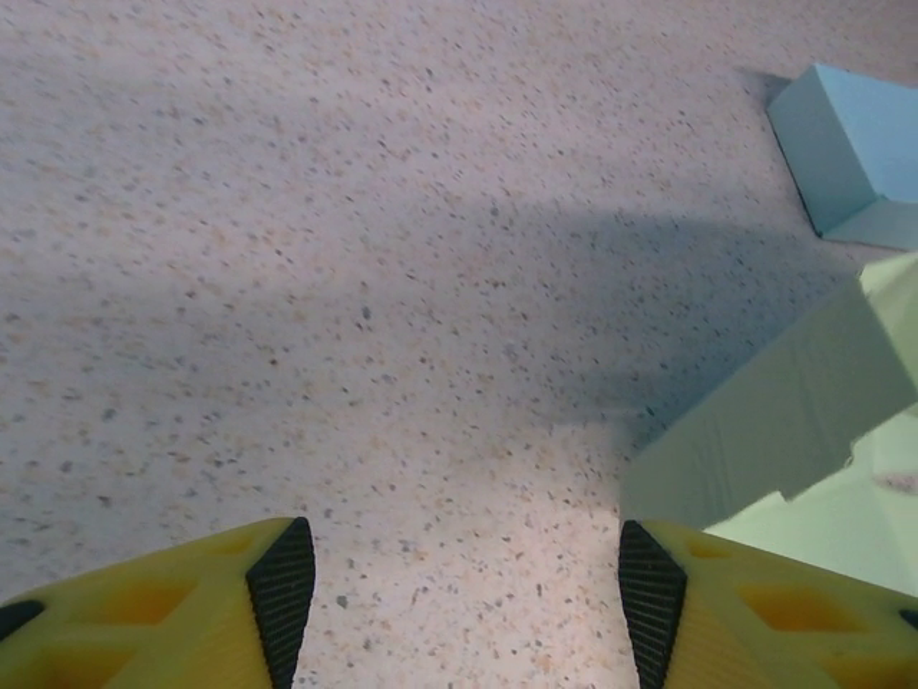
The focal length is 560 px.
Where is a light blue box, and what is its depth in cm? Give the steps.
Position in the image: (846, 128)
Opposite edges: (842, 71), (842, 240)
Apparent span = 240 - 71 = 169 px
Real span ≈ 11.0 cm
Depth = focal length × real span / apparent span = 560 × 11.0 / 169 = 36.4 cm
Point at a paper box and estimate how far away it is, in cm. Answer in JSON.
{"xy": [795, 460], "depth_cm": 14.7}
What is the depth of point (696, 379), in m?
0.274
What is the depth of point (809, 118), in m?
0.355
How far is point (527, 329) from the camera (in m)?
0.249
